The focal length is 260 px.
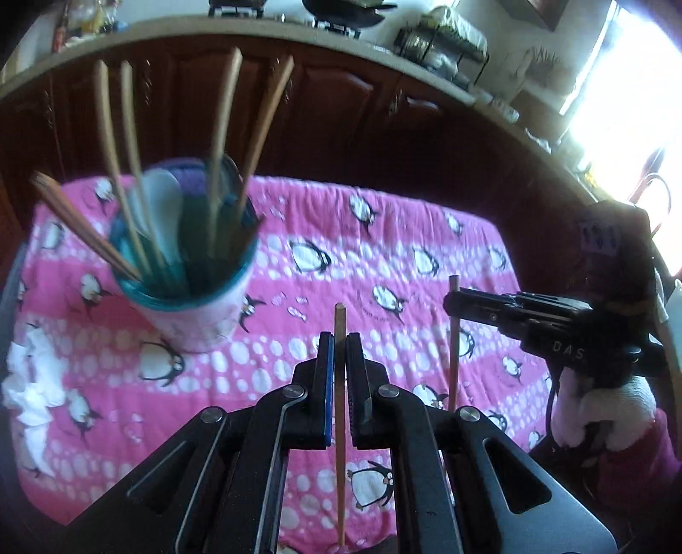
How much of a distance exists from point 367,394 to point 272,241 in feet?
0.937

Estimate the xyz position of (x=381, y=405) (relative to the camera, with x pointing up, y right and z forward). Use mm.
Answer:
(-40, 14, 75)

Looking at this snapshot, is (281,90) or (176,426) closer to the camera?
(281,90)

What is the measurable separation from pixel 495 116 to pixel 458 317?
1056 mm

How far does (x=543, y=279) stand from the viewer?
71.3 cm

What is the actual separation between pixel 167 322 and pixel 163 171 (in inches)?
4.77

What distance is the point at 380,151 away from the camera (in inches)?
38.58

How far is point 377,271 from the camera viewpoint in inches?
14.65

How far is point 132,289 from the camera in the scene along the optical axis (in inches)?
5.38

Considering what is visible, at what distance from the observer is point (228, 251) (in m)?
0.203

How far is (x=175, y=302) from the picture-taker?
0.143 metres

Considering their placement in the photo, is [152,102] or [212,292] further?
[152,102]

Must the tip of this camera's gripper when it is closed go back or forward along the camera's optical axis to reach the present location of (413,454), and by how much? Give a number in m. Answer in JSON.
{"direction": "back", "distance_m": 0.079}

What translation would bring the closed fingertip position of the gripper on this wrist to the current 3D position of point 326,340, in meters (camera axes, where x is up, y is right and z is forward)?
(0.008, -0.004, -0.018)

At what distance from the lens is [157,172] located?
0.163m

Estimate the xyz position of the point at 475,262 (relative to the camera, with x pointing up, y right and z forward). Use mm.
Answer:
(31, 263, 452)

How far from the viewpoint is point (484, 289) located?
1.408 ft

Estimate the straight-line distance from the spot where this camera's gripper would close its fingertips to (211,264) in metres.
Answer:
0.137

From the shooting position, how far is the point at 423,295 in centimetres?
37.7

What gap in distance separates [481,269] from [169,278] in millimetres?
491

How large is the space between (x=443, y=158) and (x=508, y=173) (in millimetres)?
350

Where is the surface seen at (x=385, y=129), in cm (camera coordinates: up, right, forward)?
(57.9, 18.8, 89.3)

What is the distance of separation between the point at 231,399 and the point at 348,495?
0.144 meters

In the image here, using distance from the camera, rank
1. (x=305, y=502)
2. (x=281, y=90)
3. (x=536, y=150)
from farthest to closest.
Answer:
(x=536, y=150) > (x=305, y=502) > (x=281, y=90)

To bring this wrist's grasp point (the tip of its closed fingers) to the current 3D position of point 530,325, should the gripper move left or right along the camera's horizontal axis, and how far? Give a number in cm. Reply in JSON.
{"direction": "right", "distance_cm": 10.8}

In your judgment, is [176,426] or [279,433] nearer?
[279,433]

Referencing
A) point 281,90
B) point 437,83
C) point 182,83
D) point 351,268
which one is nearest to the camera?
point 281,90
